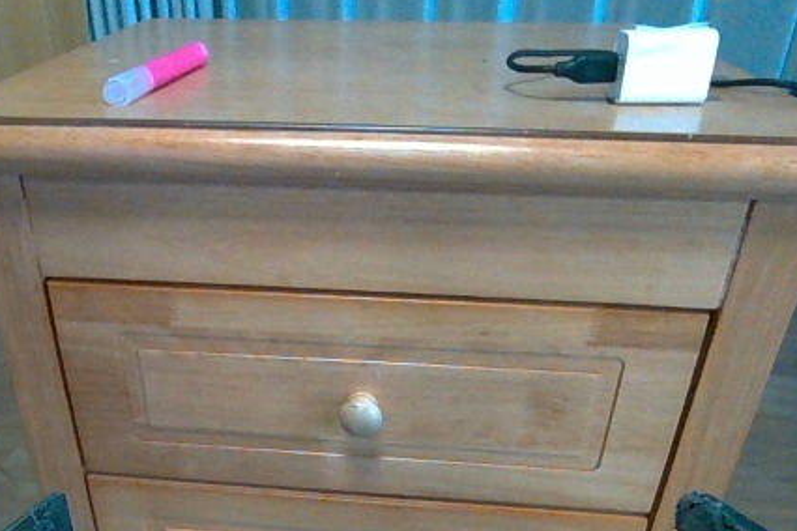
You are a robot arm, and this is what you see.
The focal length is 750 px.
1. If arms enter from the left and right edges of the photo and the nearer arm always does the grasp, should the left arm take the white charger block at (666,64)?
no
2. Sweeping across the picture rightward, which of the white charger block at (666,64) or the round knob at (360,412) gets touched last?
the white charger block
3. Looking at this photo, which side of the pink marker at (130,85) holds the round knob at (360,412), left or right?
right
